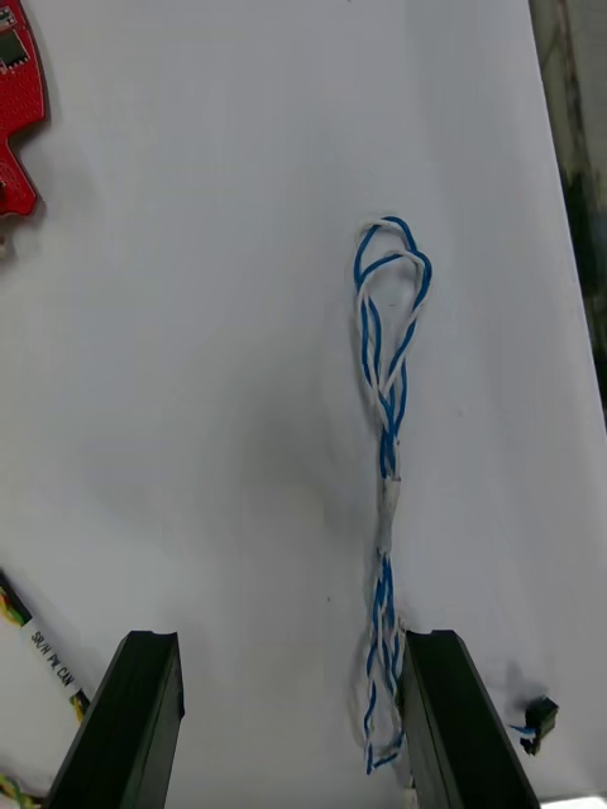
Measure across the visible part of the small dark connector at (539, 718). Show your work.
Real size ≈ 1.6 cm
Opposite edges: (531, 753), (545, 697)
Size in pixels = √((545 − 531)² + (753 − 697)²) = 58 px
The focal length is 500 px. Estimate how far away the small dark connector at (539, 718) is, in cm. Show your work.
Depth = focal length × real size / size in pixels = 500 × 1.6 / 58 = 13.8 cm
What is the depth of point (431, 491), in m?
0.124
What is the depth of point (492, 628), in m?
0.130
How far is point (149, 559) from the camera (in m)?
0.133
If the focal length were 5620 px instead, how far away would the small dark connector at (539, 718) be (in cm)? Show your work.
Depth = focal length × real size / size in pixels = 5620 × 1.6 / 58 = 155.0 cm
